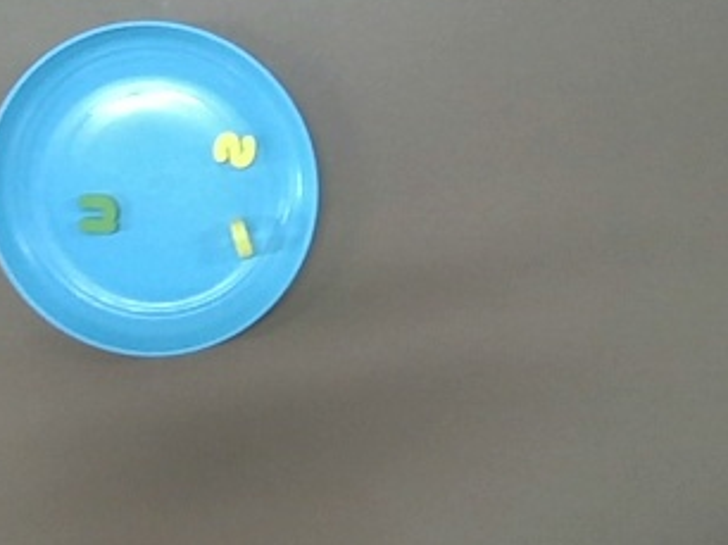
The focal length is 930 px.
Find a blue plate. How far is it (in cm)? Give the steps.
Position in the image: (153, 229)
Edges: (149, 22), (149, 355)
Apparent size = 355 − 22 = 333 px
Real size ≈ 19.6 cm
Depth = focal length × real size / apparent size = 930 × 19.6 / 333 = 54.7 cm
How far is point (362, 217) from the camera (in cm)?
56.5
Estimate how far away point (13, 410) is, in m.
0.585
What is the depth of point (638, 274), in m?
0.569
